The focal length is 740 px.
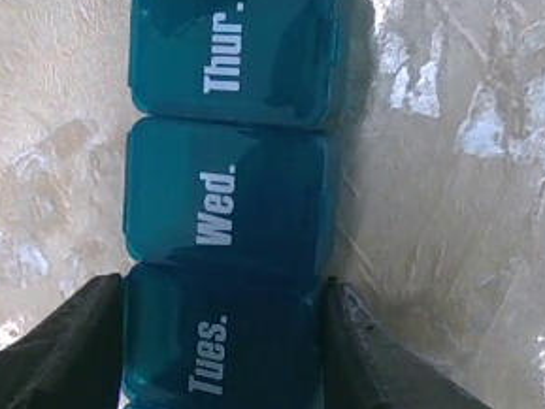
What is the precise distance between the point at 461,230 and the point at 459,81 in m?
0.030

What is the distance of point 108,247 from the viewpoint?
0.169 meters

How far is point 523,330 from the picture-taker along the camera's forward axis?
14.8cm

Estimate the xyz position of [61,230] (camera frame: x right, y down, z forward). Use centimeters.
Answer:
(-4.9, 0.6, 17.1)

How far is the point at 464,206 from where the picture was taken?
0.147 metres

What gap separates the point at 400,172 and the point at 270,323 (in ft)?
0.136

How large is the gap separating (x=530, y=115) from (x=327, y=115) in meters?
0.043

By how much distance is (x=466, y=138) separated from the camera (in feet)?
0.475

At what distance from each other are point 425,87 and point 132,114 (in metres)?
0.063

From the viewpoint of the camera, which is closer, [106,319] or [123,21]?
[106,319]

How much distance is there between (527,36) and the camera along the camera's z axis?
0.139 m

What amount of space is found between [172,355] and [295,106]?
0.053 m

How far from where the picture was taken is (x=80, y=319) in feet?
0.385

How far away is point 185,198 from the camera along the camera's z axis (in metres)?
0.136

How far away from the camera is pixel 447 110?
0.145 m

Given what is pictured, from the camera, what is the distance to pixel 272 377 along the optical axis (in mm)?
135

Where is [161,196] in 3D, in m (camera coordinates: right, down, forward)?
(-0.021, -0.001, 0.138)

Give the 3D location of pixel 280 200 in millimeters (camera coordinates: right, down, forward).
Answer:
(1, -1, 130)

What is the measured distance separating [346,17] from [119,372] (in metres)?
0.075

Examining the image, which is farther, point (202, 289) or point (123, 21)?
point (123, 21)

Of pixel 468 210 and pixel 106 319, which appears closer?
pixel 106 319
